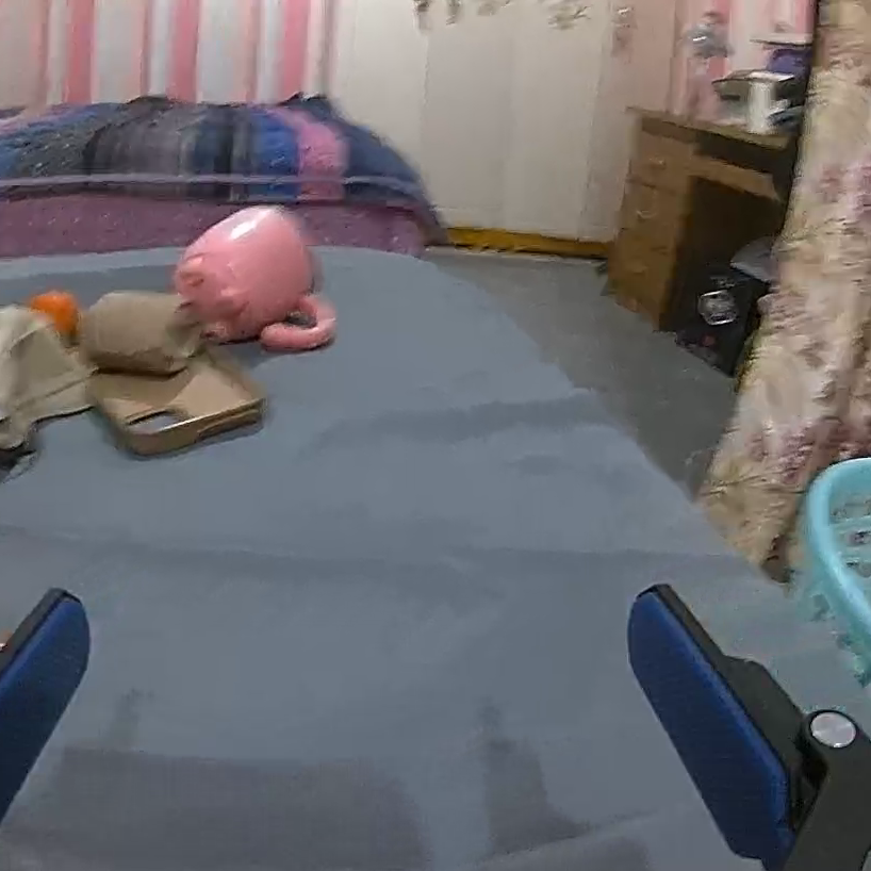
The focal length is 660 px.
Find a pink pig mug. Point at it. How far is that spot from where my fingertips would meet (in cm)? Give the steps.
Where the fingertips would meet: at (360, 578), depth ~ 12.9 cm
Pink pig mug: at (248, 274), depth ~ 39.1 cm
Ahead = object depth - fingertip depth = 39.1 - 12.9 = 26.2 cm
Right of the fingertips ~ -6.6 cm
Down from the fingertips ~ -11.2 cm
Distance = sqrt(ahead**2 + right**2 + down**2) = sqrt(26.2**2 + (-6.6)**2 + (-11.2)**2) = 29.2 cm
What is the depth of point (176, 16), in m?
2.69
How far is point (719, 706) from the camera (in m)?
0.07
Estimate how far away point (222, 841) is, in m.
0.14
